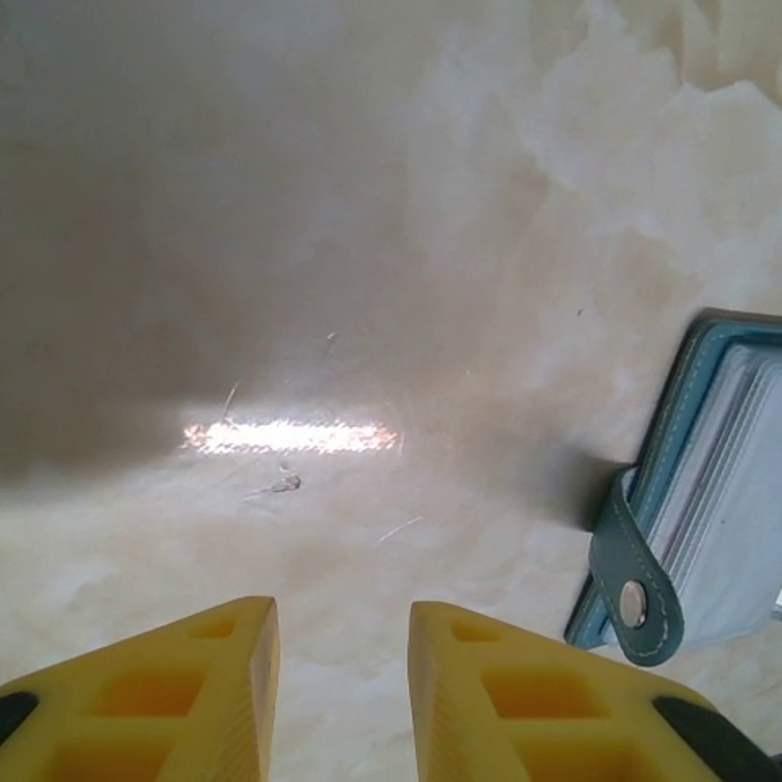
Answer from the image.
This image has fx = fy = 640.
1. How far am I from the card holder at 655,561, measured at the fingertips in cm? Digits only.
7.5
